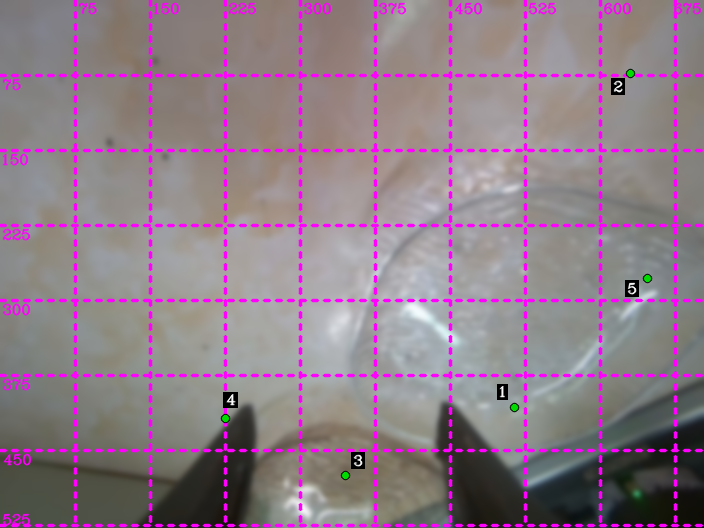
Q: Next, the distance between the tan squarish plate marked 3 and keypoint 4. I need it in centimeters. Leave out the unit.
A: 10.2
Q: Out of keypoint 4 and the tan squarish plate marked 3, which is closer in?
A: keypoint 4
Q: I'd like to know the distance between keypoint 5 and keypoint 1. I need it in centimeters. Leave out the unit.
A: 9.7
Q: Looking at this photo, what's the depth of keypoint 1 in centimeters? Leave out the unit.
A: 18.9
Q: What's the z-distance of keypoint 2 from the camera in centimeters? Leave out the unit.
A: 10.1
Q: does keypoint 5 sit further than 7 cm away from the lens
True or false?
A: True.
